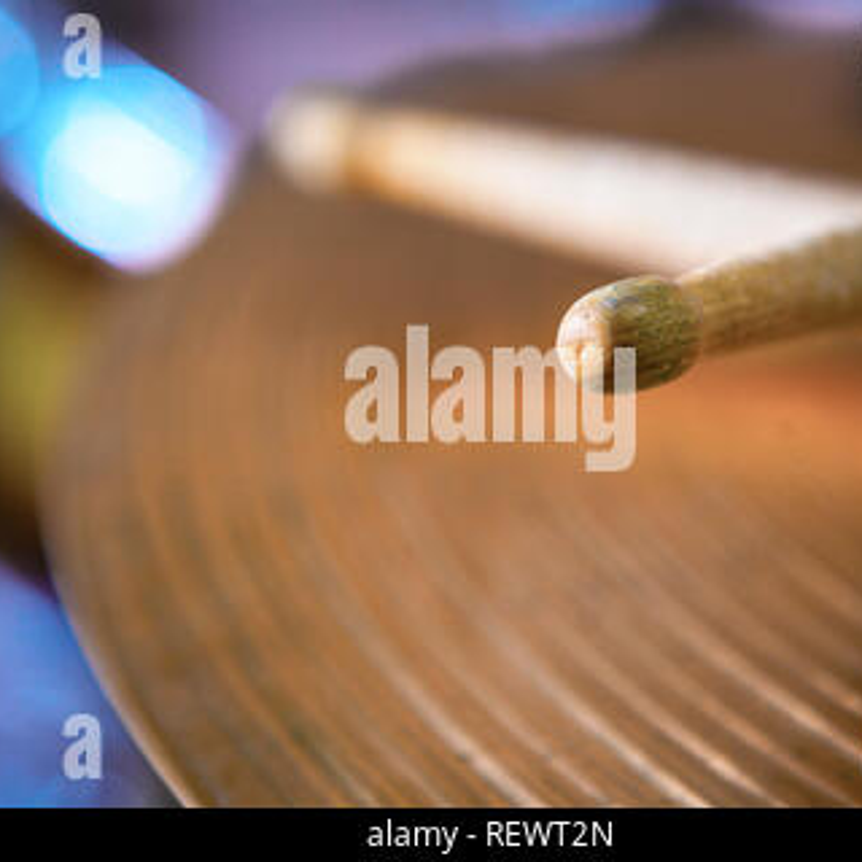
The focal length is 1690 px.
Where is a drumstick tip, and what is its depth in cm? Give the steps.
Pixel: (628, 327)
Edge pixels: (558, 348), (696, 316)
Span in pixels = √((696 - 558)² + (348 - 316)²) = 142 px
True span ≈ 1.1 cm
Depth = focal length · true span / span in pixels = 1690 · 1.1 / 142 = 13.1 cm
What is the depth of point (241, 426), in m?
0.184
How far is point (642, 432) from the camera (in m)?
0.180
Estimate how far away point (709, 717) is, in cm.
14.7
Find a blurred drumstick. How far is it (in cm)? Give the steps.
Pixel: (550, 181)
Edge pixels: (270, 138), (857, 203)
Span in pixels = √((857 - 270)² + (203 - 138)²) = 591 px
True span ≈ 6.9 cm
Depth = focal length · true span / span in pixels = 1690 · 6.9 / 591 = 19.7 cm
